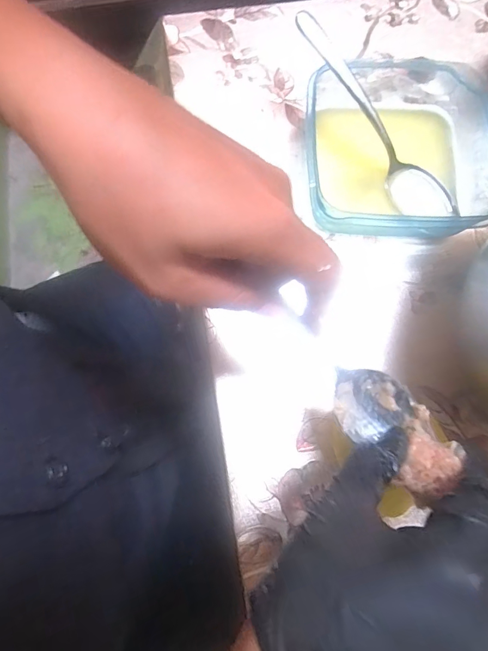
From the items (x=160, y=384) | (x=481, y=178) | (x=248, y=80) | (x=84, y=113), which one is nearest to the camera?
(x=84, y=113)

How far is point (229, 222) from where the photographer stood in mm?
137

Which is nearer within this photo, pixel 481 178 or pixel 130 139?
pixel 130 139

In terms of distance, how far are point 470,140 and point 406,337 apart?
0.518 ft

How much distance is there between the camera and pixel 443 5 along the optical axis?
365mm

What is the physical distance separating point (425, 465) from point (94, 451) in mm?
173

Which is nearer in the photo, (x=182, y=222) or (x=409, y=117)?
(x=182, y=222)

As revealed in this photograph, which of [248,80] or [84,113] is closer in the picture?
[84,113]

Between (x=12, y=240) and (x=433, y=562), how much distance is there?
3.859 ft

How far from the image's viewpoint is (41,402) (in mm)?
196

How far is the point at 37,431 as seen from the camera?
185mm

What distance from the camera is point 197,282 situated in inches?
6.11

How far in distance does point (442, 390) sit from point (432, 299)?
0.222ft

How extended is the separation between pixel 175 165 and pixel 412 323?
23.1cm

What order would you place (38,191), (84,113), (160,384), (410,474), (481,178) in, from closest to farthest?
(84,113), (410,474), (481,178), (160,384), (38,191)

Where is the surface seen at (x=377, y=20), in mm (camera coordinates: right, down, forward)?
(123, -282, 356)

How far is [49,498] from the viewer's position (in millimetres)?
175

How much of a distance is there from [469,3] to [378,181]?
0.222 meters

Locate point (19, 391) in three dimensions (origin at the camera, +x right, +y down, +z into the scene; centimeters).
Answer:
(-10.8, 3.1, 18.7)

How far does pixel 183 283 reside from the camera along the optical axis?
0.152m

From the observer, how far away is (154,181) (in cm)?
12.9

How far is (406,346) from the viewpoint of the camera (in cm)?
29.8

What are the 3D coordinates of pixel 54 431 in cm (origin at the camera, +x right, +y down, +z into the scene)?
(-9.4, 5.2, 19.5)
